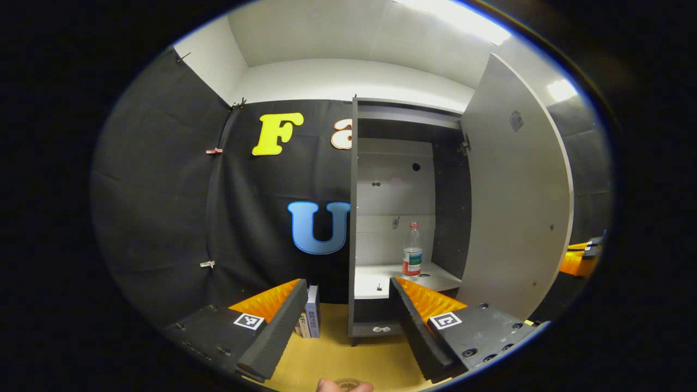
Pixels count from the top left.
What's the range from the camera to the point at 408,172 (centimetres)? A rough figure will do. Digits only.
70
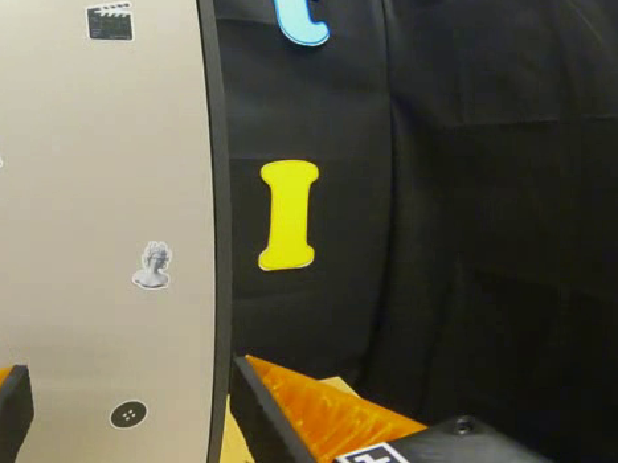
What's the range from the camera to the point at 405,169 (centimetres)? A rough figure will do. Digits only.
107
